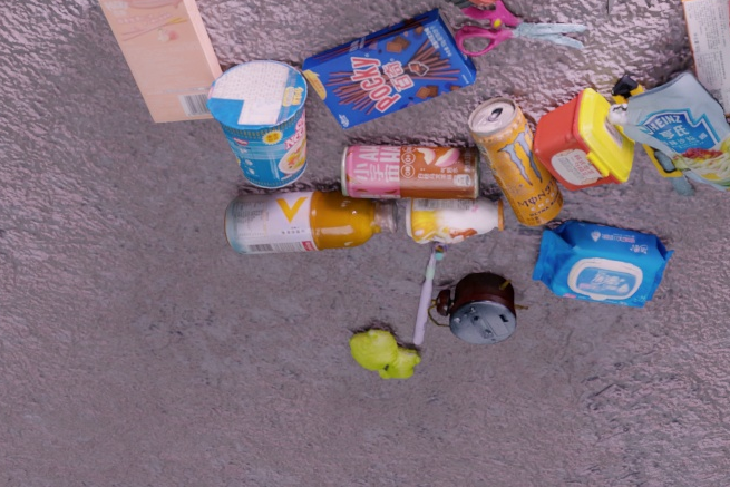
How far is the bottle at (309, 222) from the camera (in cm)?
115.4
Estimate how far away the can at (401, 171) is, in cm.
111.0
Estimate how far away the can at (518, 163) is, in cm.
109.9
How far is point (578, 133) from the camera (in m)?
1.029
